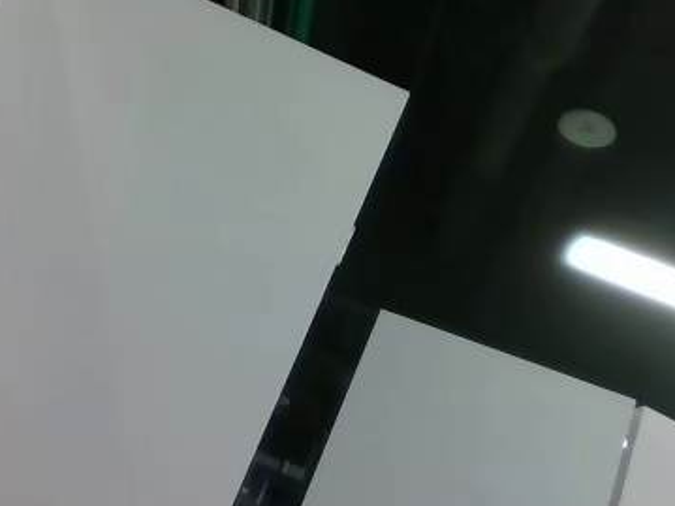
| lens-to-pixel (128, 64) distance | 40.2 inches |
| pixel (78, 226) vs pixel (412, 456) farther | pixel (412, 456) |
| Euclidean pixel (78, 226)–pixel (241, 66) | 8.6 inches |
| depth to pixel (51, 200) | 37.6 inches |
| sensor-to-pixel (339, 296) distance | 200.2 inches |
